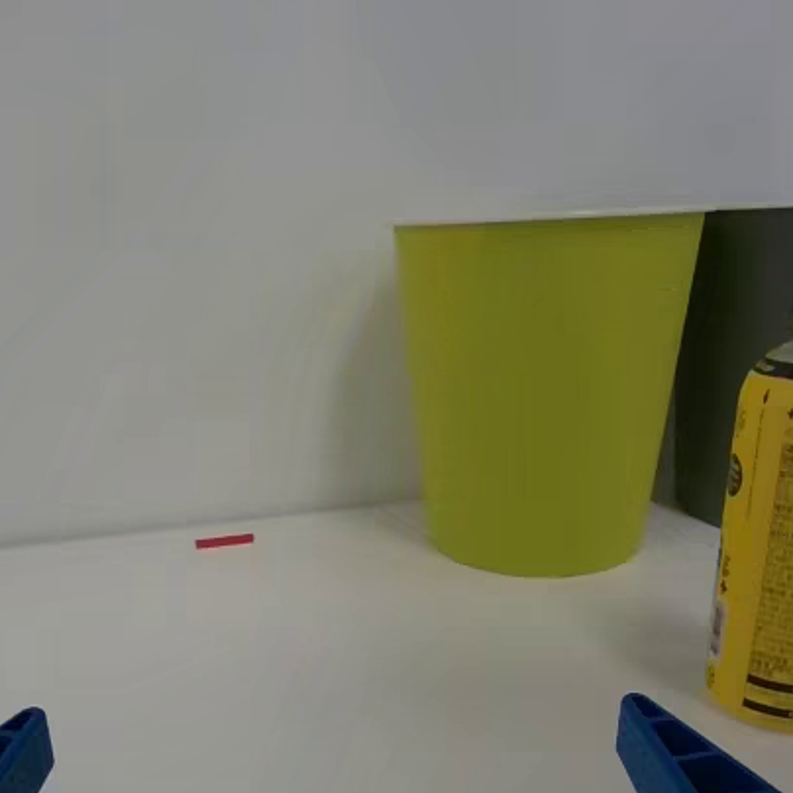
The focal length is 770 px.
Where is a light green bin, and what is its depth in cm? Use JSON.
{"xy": [540, 389], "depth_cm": 46.7}
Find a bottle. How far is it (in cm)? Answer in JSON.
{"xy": [764, 603], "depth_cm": 33.6}
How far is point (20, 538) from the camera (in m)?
0.618
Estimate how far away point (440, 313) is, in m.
0.478
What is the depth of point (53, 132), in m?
0.525
